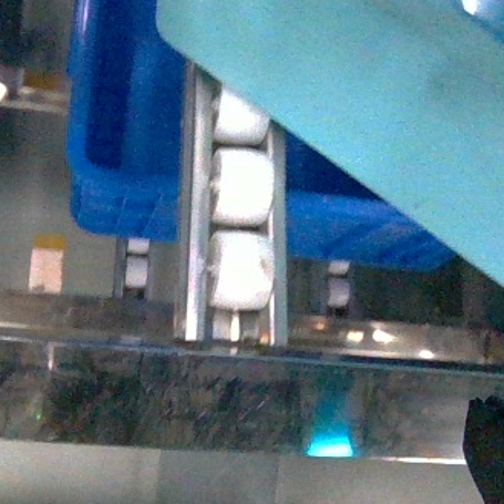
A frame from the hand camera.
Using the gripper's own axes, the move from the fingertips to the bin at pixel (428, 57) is 2.6 inches to the right, 1.5 inches up and 4.1 inches forward.
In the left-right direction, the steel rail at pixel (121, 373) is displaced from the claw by 0.9 inches to the left.
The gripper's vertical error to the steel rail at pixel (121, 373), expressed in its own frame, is 2.8 inches down.
